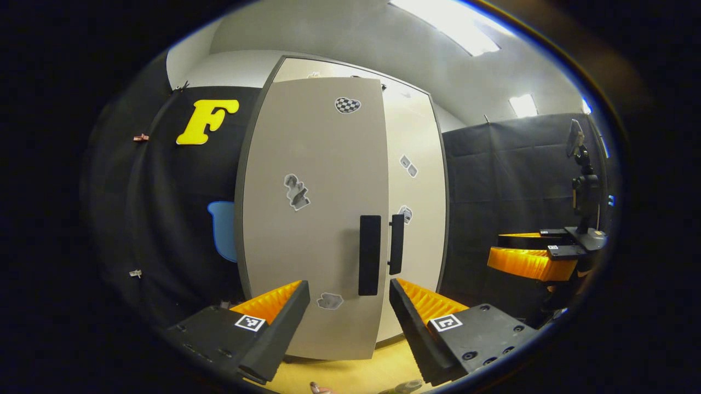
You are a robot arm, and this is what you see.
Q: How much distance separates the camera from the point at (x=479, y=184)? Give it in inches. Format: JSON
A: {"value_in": 40.9}
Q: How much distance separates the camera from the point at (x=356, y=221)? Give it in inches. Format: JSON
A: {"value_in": 9.5}
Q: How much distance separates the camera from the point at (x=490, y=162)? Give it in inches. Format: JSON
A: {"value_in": 37.6}
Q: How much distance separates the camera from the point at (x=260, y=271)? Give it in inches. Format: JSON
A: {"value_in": 9.3}
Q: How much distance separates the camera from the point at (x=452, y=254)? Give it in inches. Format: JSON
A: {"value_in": 45.7}
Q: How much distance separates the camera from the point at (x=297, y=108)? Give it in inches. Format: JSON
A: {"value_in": 10.1}
